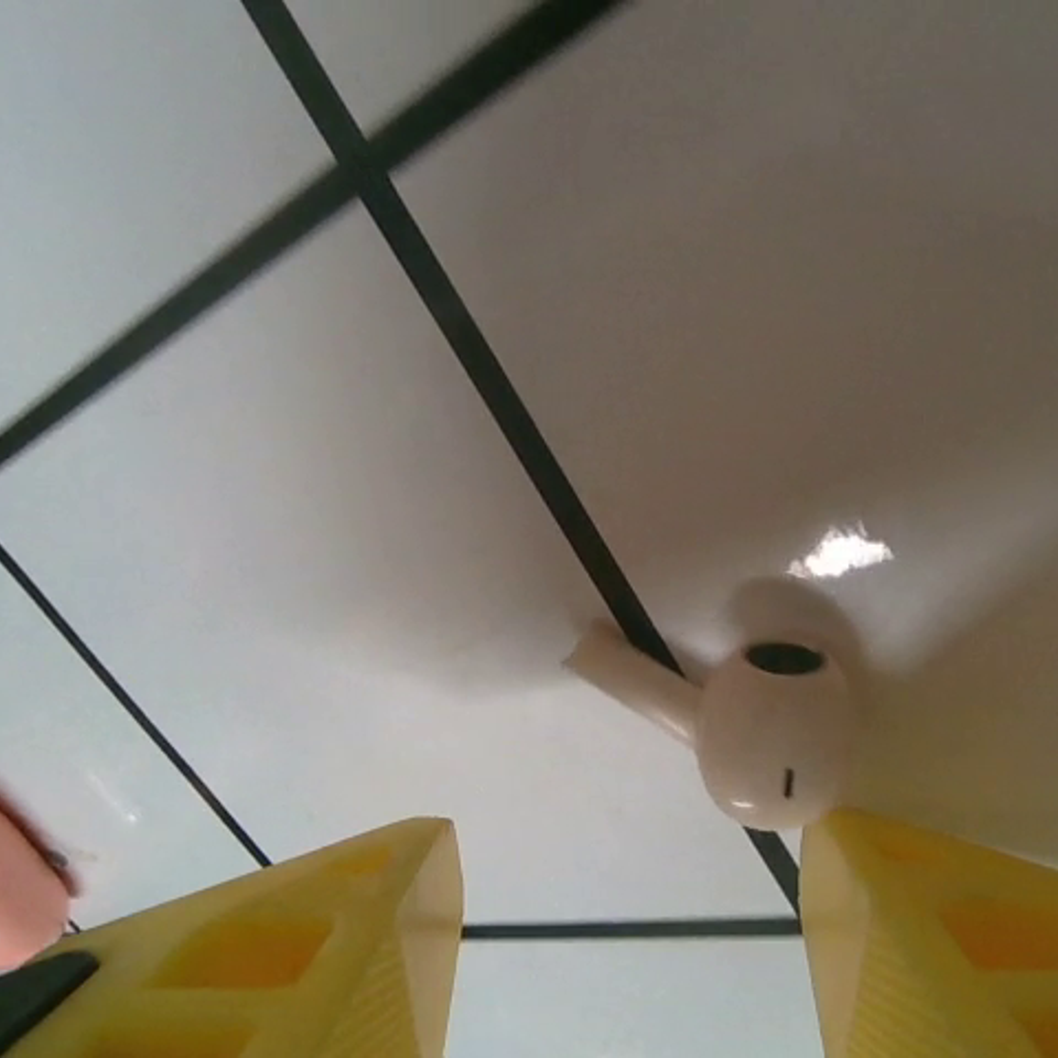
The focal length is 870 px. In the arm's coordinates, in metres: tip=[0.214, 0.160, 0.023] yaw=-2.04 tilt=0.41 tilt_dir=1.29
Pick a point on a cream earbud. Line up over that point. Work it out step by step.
Cream earbud: at (768, 726)
Where the gripper would land: (669, 774)
Offset right in the picture: about 0.012 m
Offset up in the picture: about 0.014 m
Picture right, in the arm's axes = (cos(yaw), sin(yaw)) = (cos(-2.04), sin(-2.04)) = (-0.452, -0.892)
Picture up, in the arm's axes = (-sin(yaw), cos(yaw)) = (0.892, -0.452)
Move = offset right * picture right + offset up * picture up = 0.012 * (-0.452, -0.892) + 0.014 * (0.892, -0.452) = (0.007, -0.017) m
Goal = tip + move = (0.214, 0.160) + (0.007, -0.017) = (0.221, 0.143) m
Length of the move = sqrt(0.007^2 + (-0.017)^2) = 0.018 m
Lined up before the move (within 0.02 m)? 0.018 < 0.02, so yes
